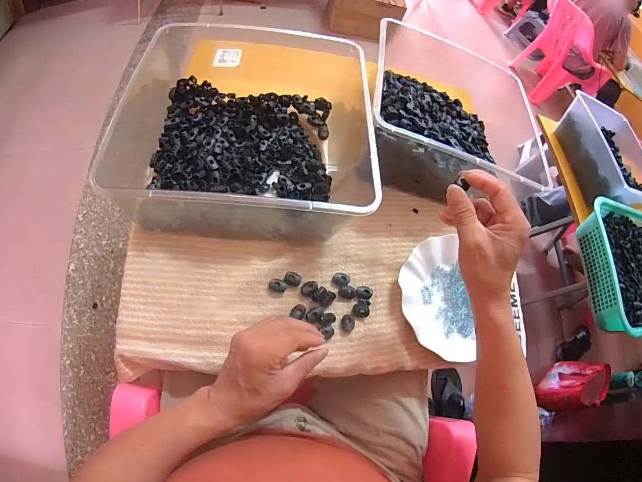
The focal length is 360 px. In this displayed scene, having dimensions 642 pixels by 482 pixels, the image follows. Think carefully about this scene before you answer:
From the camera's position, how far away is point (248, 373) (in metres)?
0.313

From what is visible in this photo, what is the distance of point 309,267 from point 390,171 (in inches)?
9.27

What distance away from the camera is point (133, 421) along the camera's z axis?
0.339m

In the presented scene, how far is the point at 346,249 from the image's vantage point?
48.6 centimetres

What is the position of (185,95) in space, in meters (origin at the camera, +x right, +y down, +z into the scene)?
(-0.214, -0.231, 0.502)

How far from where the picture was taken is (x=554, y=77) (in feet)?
5.104

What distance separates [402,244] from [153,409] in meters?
0.411

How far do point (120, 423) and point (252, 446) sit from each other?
0.165 metres

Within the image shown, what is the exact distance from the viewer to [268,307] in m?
0.433

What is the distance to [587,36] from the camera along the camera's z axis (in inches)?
48.09

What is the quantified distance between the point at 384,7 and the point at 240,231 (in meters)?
1.468

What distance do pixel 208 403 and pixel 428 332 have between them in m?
0.294

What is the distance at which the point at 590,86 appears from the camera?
1.420m

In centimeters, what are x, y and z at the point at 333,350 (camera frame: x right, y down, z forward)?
(1.5, 13.5, 43.0)

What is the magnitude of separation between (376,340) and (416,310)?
0.233ft

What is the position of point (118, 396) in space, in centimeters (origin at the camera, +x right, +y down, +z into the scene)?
(-24.6, 18.1, 34.7)

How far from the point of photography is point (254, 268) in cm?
44.3

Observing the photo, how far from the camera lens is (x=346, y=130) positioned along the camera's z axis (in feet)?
1.768
